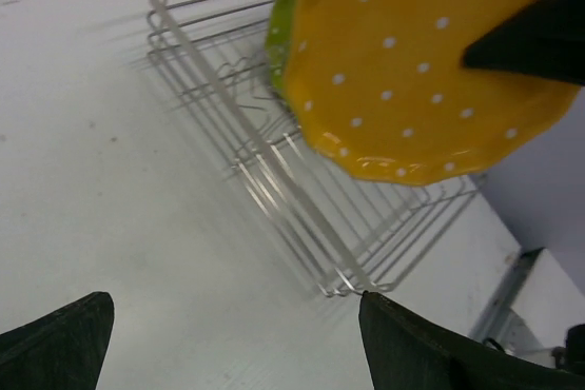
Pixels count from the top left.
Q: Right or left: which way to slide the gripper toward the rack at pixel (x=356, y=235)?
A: The rack at pixel (x=356, y=235)? right.
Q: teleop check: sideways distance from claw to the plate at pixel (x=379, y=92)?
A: Looks like 9.4 cm to the right.
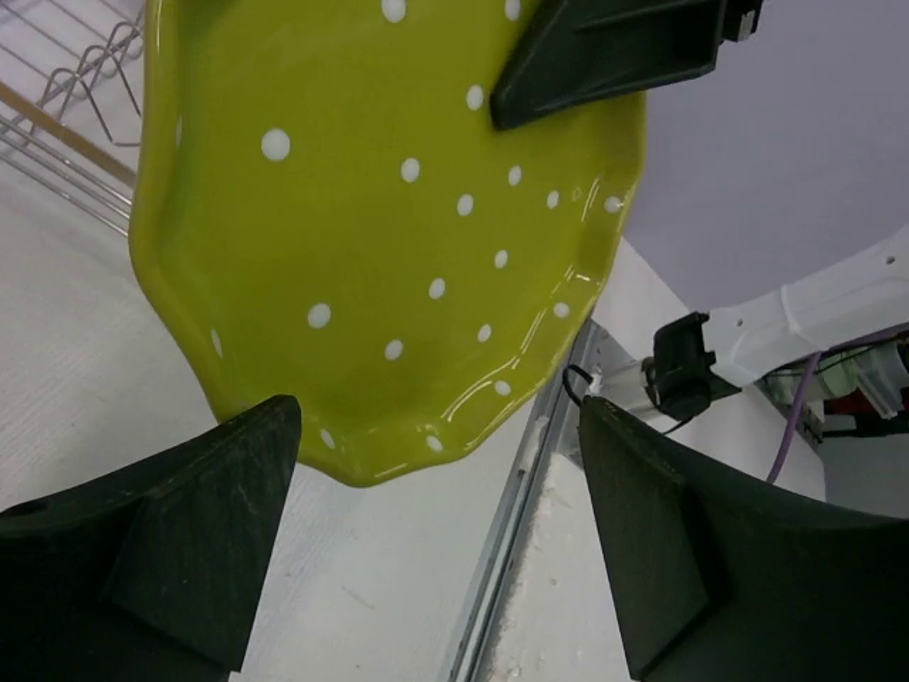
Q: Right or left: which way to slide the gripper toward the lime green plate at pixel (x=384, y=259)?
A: The lime green plate at pixel (x=384, y=259)? left.
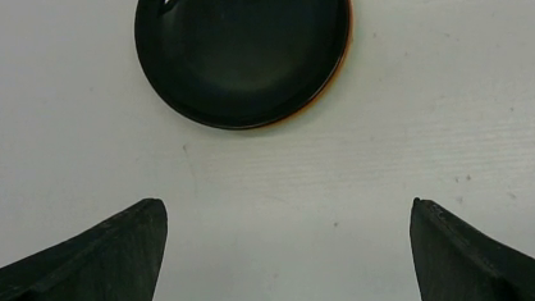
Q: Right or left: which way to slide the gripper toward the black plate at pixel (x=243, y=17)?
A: The black plate at pixel (x=243, y=17)? left.
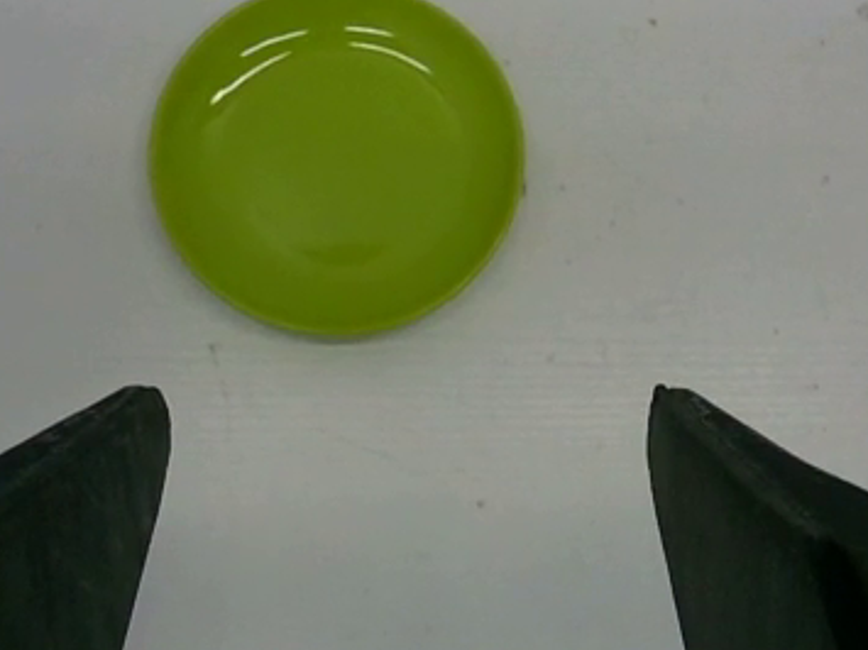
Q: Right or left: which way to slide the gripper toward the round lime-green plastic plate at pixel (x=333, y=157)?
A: The round lime-green plastic plate at pixel (x=333, y=157)? left.
